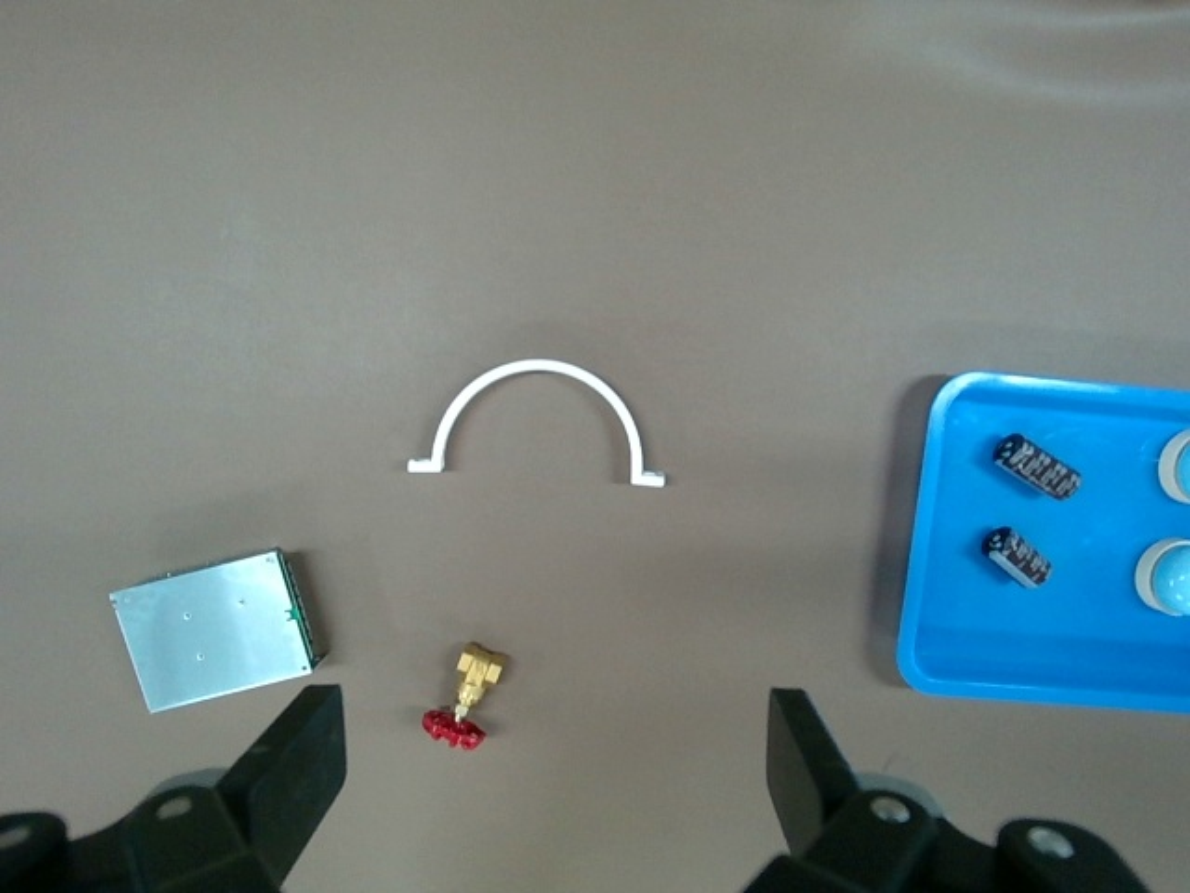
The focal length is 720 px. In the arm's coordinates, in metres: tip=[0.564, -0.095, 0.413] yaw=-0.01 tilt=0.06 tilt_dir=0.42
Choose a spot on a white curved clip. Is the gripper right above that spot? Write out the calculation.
White curved clip: pixel (419, 466)
Going straight down, the gripper lands at: (563, 498)
Offset right in the image ≈ -0.109 m
Offset up in the image ≈ 0.030 m
Image right, in the arm's axes = (cos(yaw), sin(yaw)) = (cos(-0.01), sin(-0.01)) = (1.000, -0.010)
Image up, in the arm's axes = (-sin(yaw), cos(yaw)) = (0.010, 1.000)
Move = offset right · image right + offset up · image up = -0.109 · (1.000, -0.010) + 0.030 · (0.010, 1.000) = (-0.109, 0.031) m
Target = tip + move = (0.564, -0.095) + (-0.109, 0.031) = (0.455, -0.064) m
Distance to move = √((-0.109)² + 0.031²) = 0.113 m
Lined up (within 0.02 m)? 0.113 ≥ 0.02, so no
